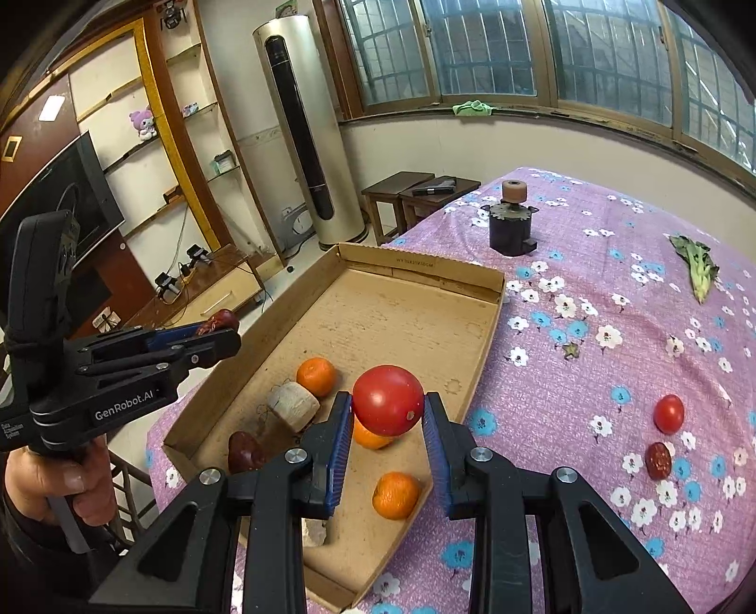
> I need the width of the red tomato. No need to be exact.
1 inch.
> Find the real distance, not the image one, between the purple flowered cloth at [591, 293] and the red tomato at [389, 399]. No need to be exact.
11 inches.
> Please tell me whether the purple flowered cloth or the red tomato is farther from the camera.
The purple flowered cloth.
